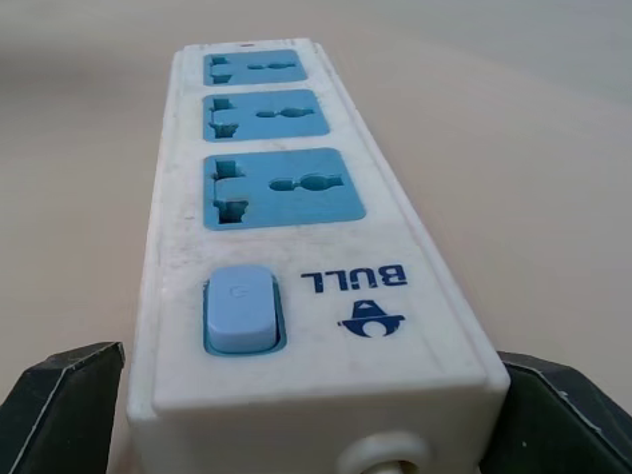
Could a hand that only just wraps around the white charger at pixel x=316, y=355 manage to wrap around the switch at pixel x=241, y=326?
(a) no
(b) yes
=> (b) yes
Which one could be packed into the other's tight-fitting case, the switch at pixel x=241, y=326 or the white charger at pixel x=316, y=355?
(a) the white charger
(b) the switch
=> (b) the switch
